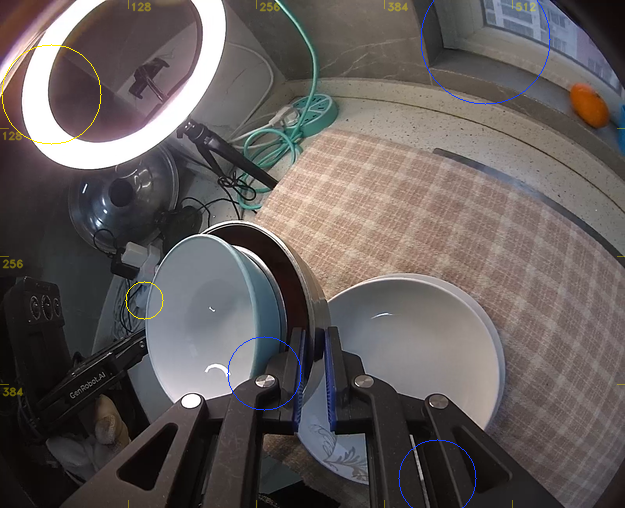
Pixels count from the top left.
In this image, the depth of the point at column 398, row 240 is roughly 9.9 inches.
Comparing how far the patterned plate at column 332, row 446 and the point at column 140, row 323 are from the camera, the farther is the point at column 140, row 323.
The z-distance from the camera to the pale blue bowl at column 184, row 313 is 6.2 inches.
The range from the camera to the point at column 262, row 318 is 4.2 inches.
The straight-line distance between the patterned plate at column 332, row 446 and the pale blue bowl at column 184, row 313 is 6.8 inches.
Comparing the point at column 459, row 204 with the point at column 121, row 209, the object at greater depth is the point at column 121, row 209.
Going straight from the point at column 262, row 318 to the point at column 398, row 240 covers 7.6 inches.
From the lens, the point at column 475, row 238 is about 8.4 inches away.
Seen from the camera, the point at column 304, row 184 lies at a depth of 13.1 inches.
